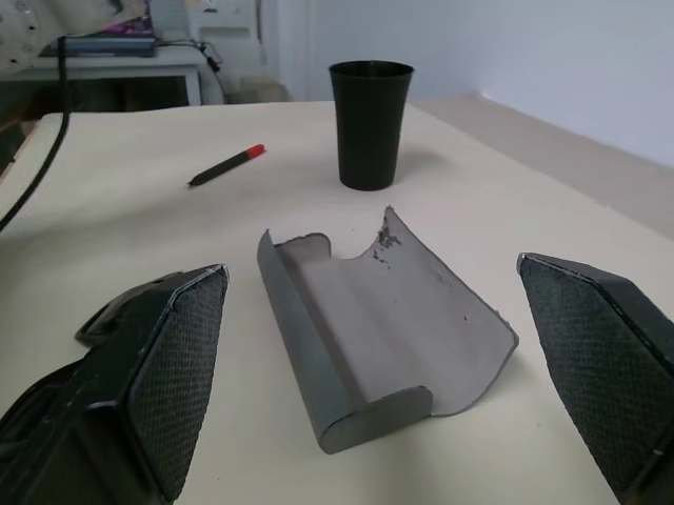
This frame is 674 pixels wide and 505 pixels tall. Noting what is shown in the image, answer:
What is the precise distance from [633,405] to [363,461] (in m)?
0.157

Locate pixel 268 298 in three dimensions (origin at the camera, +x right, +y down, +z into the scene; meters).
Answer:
(-0.048, 0.032, 0.305)

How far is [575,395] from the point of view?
79 mm

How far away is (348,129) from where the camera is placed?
16.76 inches

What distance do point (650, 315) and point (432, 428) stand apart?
16.8 centimetres

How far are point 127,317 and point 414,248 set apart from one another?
0.730 ft

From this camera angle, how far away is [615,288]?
71 mm

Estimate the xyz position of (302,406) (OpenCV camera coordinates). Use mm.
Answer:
(-17, 82, 225)

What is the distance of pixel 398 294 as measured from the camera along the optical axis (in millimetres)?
279

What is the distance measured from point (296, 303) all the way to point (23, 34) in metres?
0.236

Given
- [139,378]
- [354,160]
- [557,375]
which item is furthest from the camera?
[354,160]

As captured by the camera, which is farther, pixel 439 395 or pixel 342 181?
pixel 342 181

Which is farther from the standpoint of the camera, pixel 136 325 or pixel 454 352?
pixel 454 352

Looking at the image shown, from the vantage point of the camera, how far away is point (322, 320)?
0.273 m

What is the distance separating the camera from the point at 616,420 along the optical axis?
6.8 cm

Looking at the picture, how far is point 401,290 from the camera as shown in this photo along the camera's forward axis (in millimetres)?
277

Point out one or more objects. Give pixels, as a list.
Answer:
- sunglasses (100, 326)

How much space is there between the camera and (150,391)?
0.200 feet
